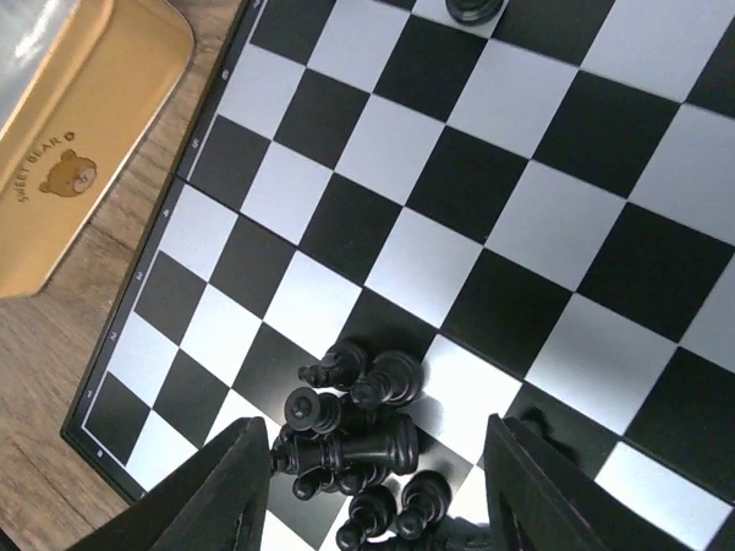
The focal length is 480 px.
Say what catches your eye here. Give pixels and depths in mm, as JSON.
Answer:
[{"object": "board", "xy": [554, 200], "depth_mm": 150}]

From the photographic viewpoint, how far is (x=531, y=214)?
0.500ft

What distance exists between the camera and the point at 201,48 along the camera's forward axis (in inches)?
8.96

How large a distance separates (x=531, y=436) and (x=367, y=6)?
0.163 meters

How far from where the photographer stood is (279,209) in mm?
188

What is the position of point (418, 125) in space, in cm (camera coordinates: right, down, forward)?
(1.8, -5.3, 16.8)

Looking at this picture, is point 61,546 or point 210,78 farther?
point 61,546

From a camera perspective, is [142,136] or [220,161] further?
[142,136]

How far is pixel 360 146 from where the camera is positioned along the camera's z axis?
0.578ft

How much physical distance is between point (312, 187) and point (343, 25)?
63 millimetres

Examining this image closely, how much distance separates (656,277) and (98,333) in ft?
0.823

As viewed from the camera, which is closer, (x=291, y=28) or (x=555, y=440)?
(x=555, y=440)

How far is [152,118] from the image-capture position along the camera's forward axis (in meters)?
0.235

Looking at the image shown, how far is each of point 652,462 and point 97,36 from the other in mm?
248

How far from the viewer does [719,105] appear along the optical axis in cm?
13.4

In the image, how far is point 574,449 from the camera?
146mm

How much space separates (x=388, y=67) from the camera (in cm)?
17.3

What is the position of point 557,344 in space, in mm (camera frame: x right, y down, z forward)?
(59, 22, 148)
